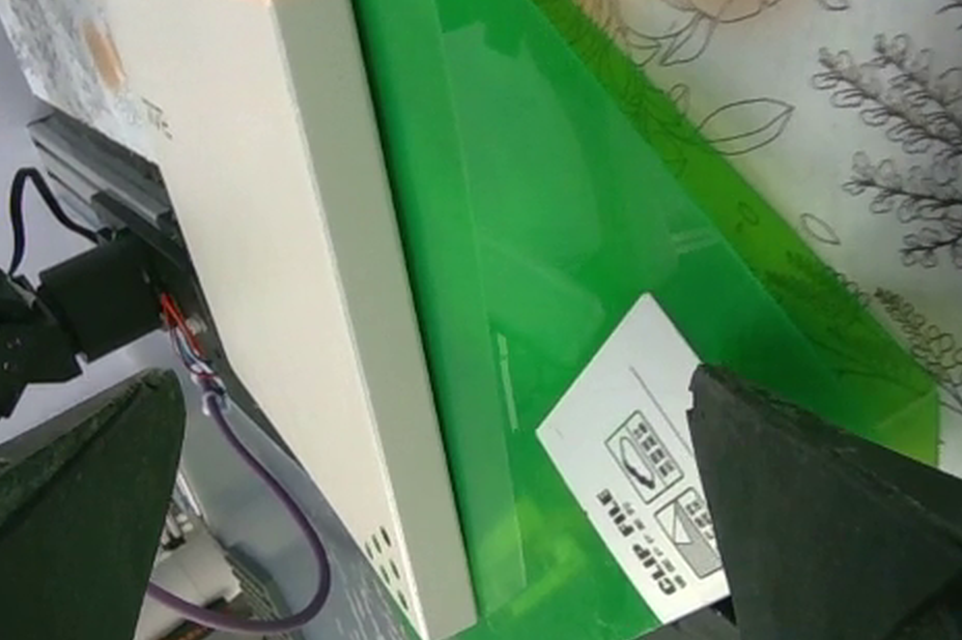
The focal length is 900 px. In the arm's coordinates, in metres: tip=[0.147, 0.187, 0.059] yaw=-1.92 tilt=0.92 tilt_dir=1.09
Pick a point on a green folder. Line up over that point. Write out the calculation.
Green folder: at (575, 206)
Where the gripper would land: (628, 267)
Gap right in the picture ≈ -0.017 m
Gap up in the picture ≈ 0.002 m
Picture right, in the arm's axes = (cos(yaw), sin(yaw)) = (cos(-1.92), sin(-1.92)) = (-0.342, -0.940)
Picture up, in the arm's axes = (-sin(yaw), cos(yaw)) = (0.940, -0.342)
Move = gap right × picture right + gap up × picture up = -0.017 × (-0.342, -0.940) + 0.002 × (0.940, -0.342) = (0.008, 0.015) m
Target = tip + move = (0.147, 0.187) + (0.008, 0.015) = (0.155, 0.202) m
Length of the move = √(0.008² + 0.015²) = 0.017 m
Already lined up (within 0.02 m)? 0.017 < 0.02, so yes
